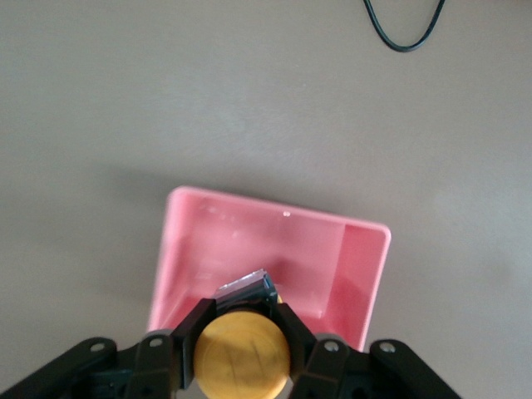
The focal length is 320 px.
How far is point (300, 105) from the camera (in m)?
0.27
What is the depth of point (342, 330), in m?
0.26
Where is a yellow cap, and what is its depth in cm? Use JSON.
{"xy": [241, 352], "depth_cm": 12.7}
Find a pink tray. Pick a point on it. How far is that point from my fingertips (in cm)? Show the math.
Where the fingertips would meet: at (246, 317), depth ≈ 16.4 cm
Pink tray: at (322, 259), depth ≈ 28.2 cm
Ahead = object depth - fingertip depth = 28.2 - 16.4 = 11.8 cm
Right of the fingertips ≈ 5.8 cm
Down from the fingertips ≈ -0.8 cm
Distance = sqrt(ahead^2 + right^2 + down^2) = sqrt(11.8^2 + 5.8^2 + (-0.8)^2) = 13.2 cm
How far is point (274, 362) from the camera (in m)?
0.13
